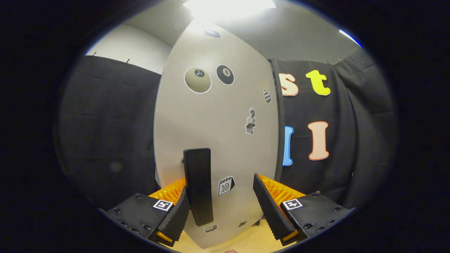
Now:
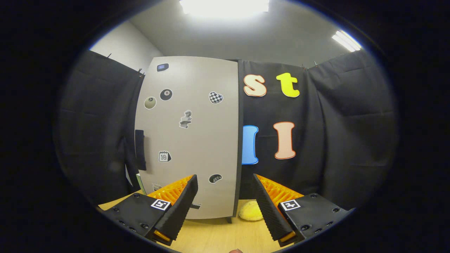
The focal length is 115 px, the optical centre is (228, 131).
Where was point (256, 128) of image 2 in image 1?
[291, 129]
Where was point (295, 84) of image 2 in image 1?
[325, 81]
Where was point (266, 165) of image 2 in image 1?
[300, 166]
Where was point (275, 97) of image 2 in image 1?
[307, 96]
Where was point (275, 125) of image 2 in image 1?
[309, 125]
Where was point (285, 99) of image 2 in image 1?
[317, 98]
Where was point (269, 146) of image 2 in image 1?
[304, 146]
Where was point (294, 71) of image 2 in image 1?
[321, 68]
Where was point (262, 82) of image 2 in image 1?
[293, 81]
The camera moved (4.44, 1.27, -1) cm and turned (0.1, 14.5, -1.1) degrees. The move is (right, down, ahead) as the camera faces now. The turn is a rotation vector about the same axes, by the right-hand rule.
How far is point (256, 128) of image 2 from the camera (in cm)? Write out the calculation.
Match in image 1: (291, 129)
Lens distortion: too large to triangulate
Depth ~ 81.7 cm
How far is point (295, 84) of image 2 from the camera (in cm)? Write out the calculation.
Match in image 1: (325, 81)
Lens distortion: too large to triangulate
Depth ~ 79.9 cm
